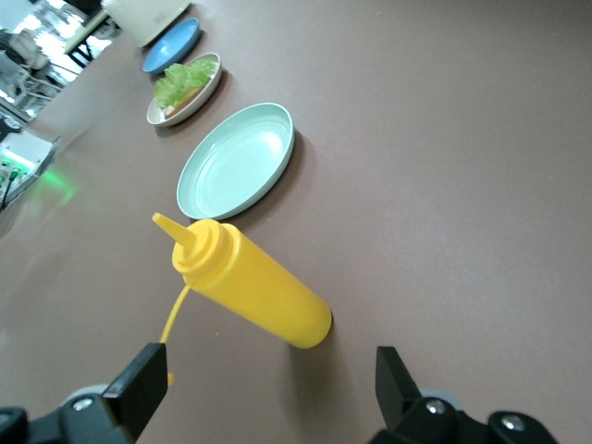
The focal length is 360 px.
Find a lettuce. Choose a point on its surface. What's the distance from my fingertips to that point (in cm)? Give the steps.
Where the fingertips would meet: pixel (274, 353), depth ≈ 16.4 cm
Lettuce: pixel (181, 79), depth ≈ 71.6 cm
Forward = object depth - fingertip depth = 71.6 - 16.4 = 55.2 cm
Right of the fingertips ≈ -22.3 cm
Down from the fingertips ≈ -35.0 cm
Straight-line distance = √(forward² + right² + down²) = √(55.2² + (-22.3)² + (-35.0)²) = 69.1 cm
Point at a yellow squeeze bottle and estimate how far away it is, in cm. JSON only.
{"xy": [216, 259], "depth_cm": 20.6}
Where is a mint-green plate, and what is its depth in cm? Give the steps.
Location: (239, 161)
Edges: (186, 214), (288, 112)
Size in the image = √((288 - 186)² + (214 - 112)²) = 144 px
Actual size ≈ 19.3 cm
Depth = focal length · actual size / size in the image = 360 · 19.3 / 144 = 48.2 cm
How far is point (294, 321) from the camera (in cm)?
26.8
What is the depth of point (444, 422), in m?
0.097
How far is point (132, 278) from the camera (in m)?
0.506
